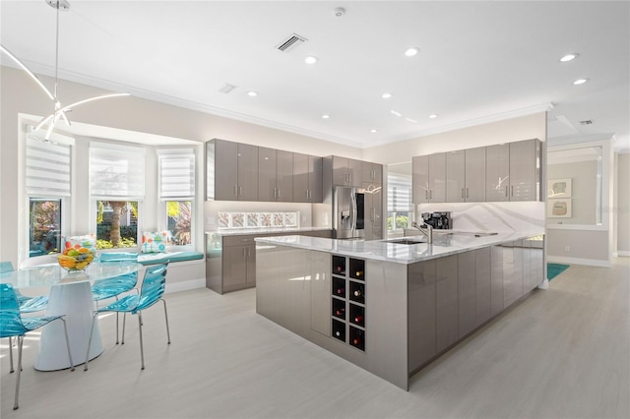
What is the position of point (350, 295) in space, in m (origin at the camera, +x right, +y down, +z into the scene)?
(0.29, 0.70, 2.49)

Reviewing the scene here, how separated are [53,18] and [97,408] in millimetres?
3122

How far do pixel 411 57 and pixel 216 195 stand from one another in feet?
10.5

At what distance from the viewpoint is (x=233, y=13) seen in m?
2.56

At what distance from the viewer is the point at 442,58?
10.8 ft

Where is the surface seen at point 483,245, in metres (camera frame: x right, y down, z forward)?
(1.63, 0.35, 2.95)

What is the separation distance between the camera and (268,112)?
17.0ft

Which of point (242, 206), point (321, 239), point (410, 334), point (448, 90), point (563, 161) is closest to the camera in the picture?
point (410, 334)

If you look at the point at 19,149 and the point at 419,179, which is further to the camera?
the point at 419,179

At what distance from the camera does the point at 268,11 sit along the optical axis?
2.53m

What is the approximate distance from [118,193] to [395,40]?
14.2 ft

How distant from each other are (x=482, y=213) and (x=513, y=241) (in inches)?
70.9

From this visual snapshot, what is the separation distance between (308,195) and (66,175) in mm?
3680

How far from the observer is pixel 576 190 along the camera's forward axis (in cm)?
739

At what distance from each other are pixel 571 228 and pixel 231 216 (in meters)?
7.67

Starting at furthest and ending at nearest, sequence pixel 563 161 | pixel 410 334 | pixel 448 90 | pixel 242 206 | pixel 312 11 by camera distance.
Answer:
1. pixel 563 161
2. pixel 242 206
3. pixel 448 90
4. pixel 312 11
5. pixel 410 334

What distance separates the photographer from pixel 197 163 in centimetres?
499

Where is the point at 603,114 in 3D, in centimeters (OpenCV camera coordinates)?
(492, -162, 521)

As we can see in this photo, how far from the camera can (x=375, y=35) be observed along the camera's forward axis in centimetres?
287

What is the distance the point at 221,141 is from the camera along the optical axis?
4.69 m

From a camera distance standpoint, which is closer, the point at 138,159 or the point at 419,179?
the point at 138,159

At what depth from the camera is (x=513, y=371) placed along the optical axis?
2.32 metres
